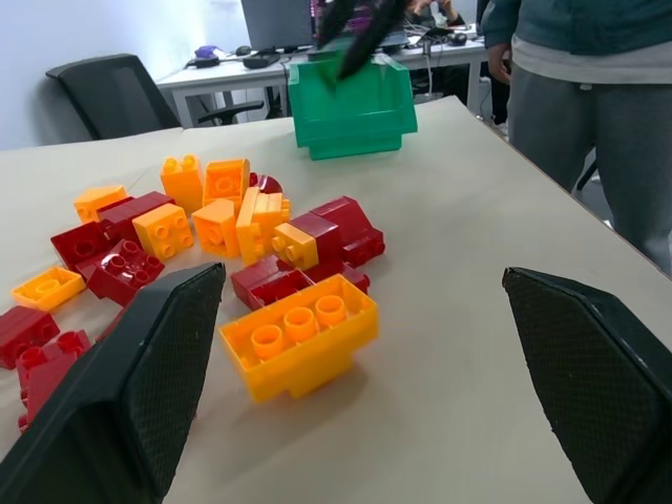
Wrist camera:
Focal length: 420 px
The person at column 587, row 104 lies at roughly 855mm from the camera.
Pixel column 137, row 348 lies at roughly 62mm from the camera.
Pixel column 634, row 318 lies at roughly 71mm from the camera.
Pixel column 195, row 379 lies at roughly 82mm from the camera.
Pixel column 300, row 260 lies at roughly 248mm from the camera.
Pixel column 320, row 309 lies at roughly 188mm from the camera.
